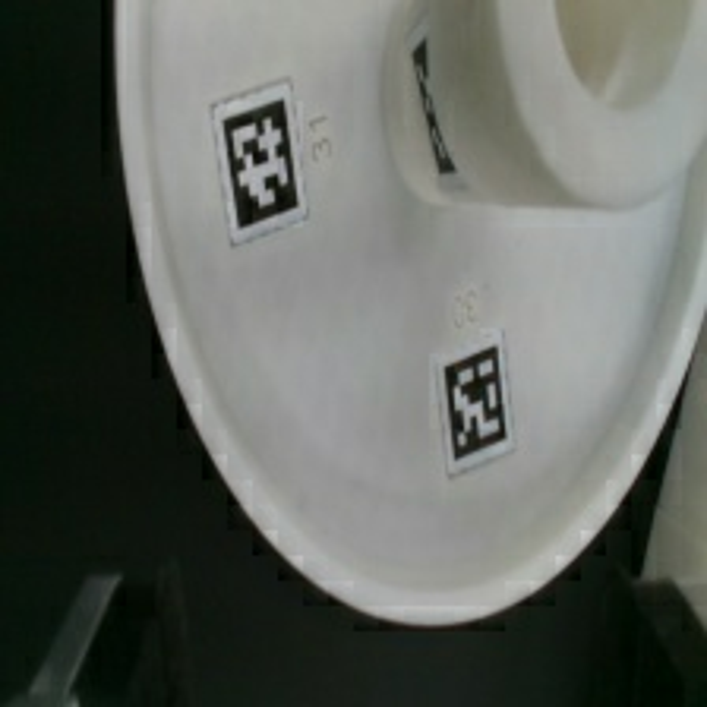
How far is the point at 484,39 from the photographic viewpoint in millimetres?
89

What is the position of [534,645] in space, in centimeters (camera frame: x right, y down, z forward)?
(7.0, 6.6, 19.8)

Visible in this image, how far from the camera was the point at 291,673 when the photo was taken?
7.25 inches

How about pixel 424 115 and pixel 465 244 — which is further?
pixel 465 244

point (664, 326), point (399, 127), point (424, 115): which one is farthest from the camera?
point (664, 326)

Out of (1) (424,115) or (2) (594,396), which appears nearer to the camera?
(1) (424,115)

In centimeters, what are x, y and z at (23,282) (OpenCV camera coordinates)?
(-10.6, -1.2, 15.9)

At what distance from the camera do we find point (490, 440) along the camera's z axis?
18.4cm

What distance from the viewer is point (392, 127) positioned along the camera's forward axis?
0.166 metres

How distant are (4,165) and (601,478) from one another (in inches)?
8.30

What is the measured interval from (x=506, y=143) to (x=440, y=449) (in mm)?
99

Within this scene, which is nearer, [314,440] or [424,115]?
[424,115]

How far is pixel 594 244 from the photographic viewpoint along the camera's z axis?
18.3cm

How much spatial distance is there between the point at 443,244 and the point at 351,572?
7.1 cm

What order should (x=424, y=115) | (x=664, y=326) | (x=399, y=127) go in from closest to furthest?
(x=424, y=115)
(x=399, y=127)
(x=664, y=326)

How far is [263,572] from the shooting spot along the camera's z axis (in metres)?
0.179

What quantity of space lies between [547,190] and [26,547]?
0.172 m

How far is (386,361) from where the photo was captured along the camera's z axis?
0.575 ft

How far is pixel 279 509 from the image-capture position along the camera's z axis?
16.2cm

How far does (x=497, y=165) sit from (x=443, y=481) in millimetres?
96

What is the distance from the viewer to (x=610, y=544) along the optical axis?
0.199 meters

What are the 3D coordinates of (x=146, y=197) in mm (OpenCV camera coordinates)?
(-64, -25, 150)

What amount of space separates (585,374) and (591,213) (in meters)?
0.033
